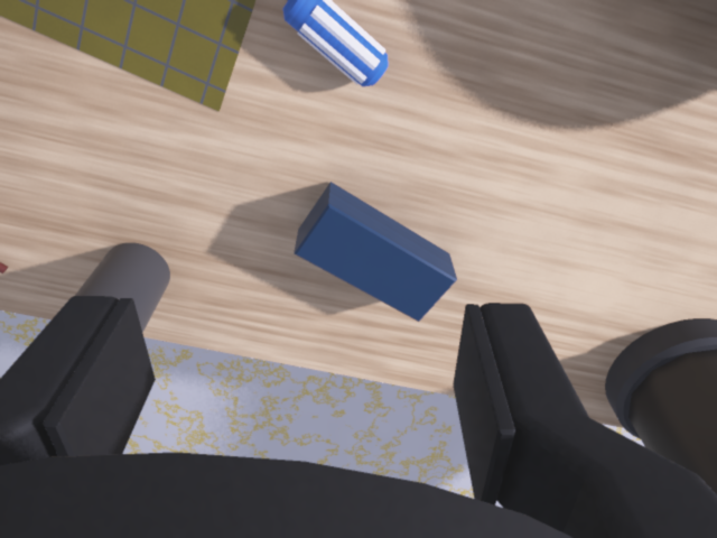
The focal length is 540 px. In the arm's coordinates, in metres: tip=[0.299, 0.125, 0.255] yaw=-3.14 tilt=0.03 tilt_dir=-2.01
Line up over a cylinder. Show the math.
Cylinder: at (130, 278)
Spot straight below the gripper: (333, 96)
Gap right in the image ~ -0.099 m
Gap up in the image ~ -0.082 m
Image right, in the arm's axes = (cos(yaw), sin(yaw)) = (cos(-3.14), sin(-3.14)) = (-1.000, -0.002)
Image up, in the arm's axes = (-sin(yaw), cos(yaw)) = (0.002, -1.000)
Move = gap right * image right + gap up * image up = -0.099 * (-1.000, -0.002) + (-0.082) * (0.002, -1.000) = (0.099, 0.082) m
Goal = tip + move = (0.299, 0.125) + (0.099, 0.082) = (0.398, 0.207) m
Distance to move = sqrt(0.099**2 + 0.082**2) = 0.129 m
Lined up before the move (within 0.02 m)? 0.129 >= 0.02, so no
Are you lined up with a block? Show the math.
Block: at (374, 253)
Spot straight below the gripper: (333, 96)
Gap right in the image ~ 0.020 m
Gap up in the image ~ -0.068 m
Image right, in the arm's axes = (cos(yaw), sin(yaw)) = (cos(-3.14), sin(-3.14)) = (-1.000, -0.002)
Image up, in the arm's axes = (-sin(yaw), cos(yaw)) = (0.002, -1.000)
Move = gap right * image right + gap up * image up = 0.020 * (-1.000, -0.002) + (-0.068) * (0.002, -1.000) = (-0.020, 0.068) m
Goal = tip + move = (0.299, 0.125) + (-0.020, 0.068) = (0.279, 0.193) m
Distance to move = sqrt((-0.020)**2 + 0.068**2) = 0.071 m
Lined up (within 0.02 m)? 0.071 >= 0.02, so no
